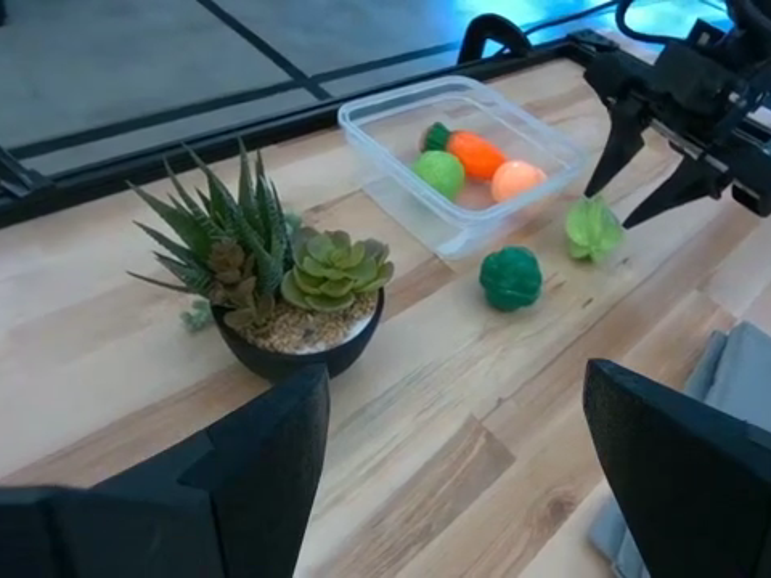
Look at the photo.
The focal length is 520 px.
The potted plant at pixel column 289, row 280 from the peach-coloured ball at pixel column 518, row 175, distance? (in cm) About 25 centimetres.
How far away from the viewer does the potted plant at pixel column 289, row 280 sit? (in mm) About 293 millimetres.
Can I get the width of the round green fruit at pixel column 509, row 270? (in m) About 0.04 metres.
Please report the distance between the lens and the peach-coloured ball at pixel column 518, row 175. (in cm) About 45 centimetres.
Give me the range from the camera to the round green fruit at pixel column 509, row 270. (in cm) About 38 centimetres.
